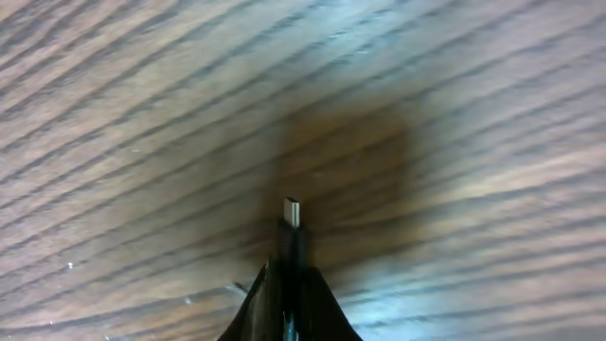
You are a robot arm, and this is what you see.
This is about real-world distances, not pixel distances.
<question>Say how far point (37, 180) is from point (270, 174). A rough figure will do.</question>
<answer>Approximately 80 mm</answer>
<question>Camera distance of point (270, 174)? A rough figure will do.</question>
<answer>Approximately 94 mm</answer>
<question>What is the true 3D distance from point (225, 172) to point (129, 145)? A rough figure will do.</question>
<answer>Approximately 32 mm</answer>
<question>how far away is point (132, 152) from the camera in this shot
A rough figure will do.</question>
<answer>Approximately 97 mm</answer>
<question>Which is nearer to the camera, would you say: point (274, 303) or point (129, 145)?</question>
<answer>Point (274, 303)</answer>
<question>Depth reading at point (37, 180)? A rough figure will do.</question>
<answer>Approximately 102 mm</answer>
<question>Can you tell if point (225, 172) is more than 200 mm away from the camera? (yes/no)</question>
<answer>No</answer>
